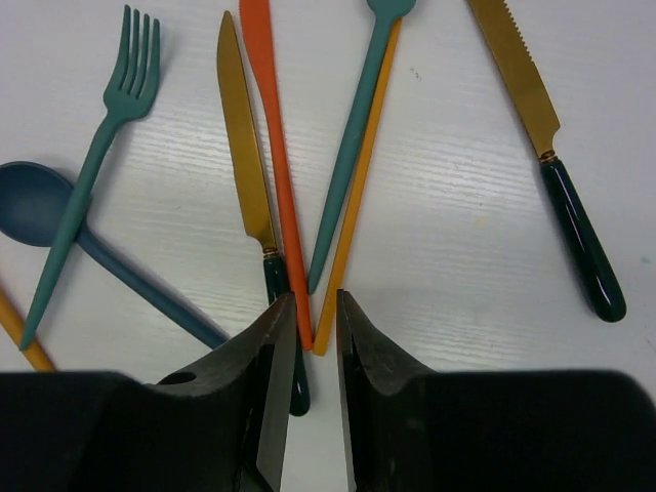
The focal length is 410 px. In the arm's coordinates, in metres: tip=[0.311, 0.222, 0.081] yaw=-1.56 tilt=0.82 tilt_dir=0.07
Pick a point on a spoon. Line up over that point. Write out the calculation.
Spoon: at (35, 194)
Spot straight below the gripper: (327, 282)
Offset right in the image ≈ -0.138 m
Offset up in the image ≈ 0.045 m
Image right, in the arm's axes = (cos(yaw), sin(yaw)) = (cos(-1.56), sin(-1.56)) = (0.011, -1.000)
Image up, in the arm's axes = (-sin(yaw), cos(yaw)) = (1.000, 0.011)
Move = offset right · image right + offset up · image up = -0.138 · (0.011, -1.000) + 0.045 · (1.000, 0.011) = (0.043, 0.138) m
Target = tip + move = (0.311, 0.222) + (0.043, 0.138) = (0.354, 0.360) m
Distance to move = √(0.043² + 0.138²) = 0.145 m
Lined up before the move (within 0.02 m)? 0.145 ≥ 0.02, so no
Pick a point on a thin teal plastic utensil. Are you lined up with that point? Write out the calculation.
Thin teal plastic utensil: at (344, 161)
Spot straight below the gripper: (327, 282)
Offset right in the image ≈ 0.010 m
Offset up in the image ≈ 0.057 m
Image right, in the arm's axes = (cos(yaw), sin(yaw)) = (cos(-1.56), sin(-1.56)) = (0.011, -1.000)
Image up, in the arm's axes = (-sin(yaw), cos(yaw)) = (1.000, 0.011)
Move = offset right · image right + offset up · image up = 0.010 · (0.011, -1.000) + 0.057 · (1.000, 0.011) = (0.057, -0.009) m
Target = tip + move = (0.311, 0.222) + (0.057, -0.009) = (0.368, 0.213) m
Distance to move = √(0.057² + (-0.009)²) = 0.058 m
Lined up (within 0.02 m)? 0.058 ≥ 0.02, so no
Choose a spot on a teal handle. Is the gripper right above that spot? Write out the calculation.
Teal handle: at (78, 204)
Spot straight below the gripper: (327, 282)
Offset right in the image ≈ -0.120 m
Offset up in the image ≈ 0.040 m
Image right, in the arm's axes = (cos(yaw), sin(yaw)) = (cos(-1.56), sin(-1.56)) = (0.011, -1.000)
Image up, in the arm's axes = (-sin(yaw), cos(yaw)) = (1.000, 0.011)
Move = offset right · image right + offset up · image up = -0.120 · (0.011, -1.000) + 0.040 · (1.000, 0.011) = (0.039, 0.120) m
Target = tip + move = (0.311, 0.222) + (0.039, 0.120) = (0.350, 0.342) m
Distance to move = √(0.039² + 0.120²) = 0.126 m
Lined up (within 0.02 m)? 0.126 ≥ 0.02, so no
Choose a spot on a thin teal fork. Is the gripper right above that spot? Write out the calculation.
Thin teal fork: at (133, 86)
Spot straight below the gripper: (327, 282)
Offset right in the image ≈ -0.092 m
Offset up in the image ≈ 0.097 m
Image right, in the arm's axes = (cos(yaw), sin(yaw)) = (cos(-1.56), sin(-1.56)) = (0.011, -1.000)
Image up, in the arm's axes = (-sin(yaw), cos(yaw)) = (1.000, 0.011)
Move = offset right · image right + offset up · image up = -0.092 · (0.011, -1.000) + 0.097 · (1.000, 0.011) = (0.096, 0.093) m
Target = tip + move = (0.311, 0.222) + (0.096, 0.093) = (0.407, 0.315) m
Distance to move = √(0.096² + 0.093²) = 0.134 m
Lined up (within 0.02 m)? 0.134 ≥ 0.02, so no
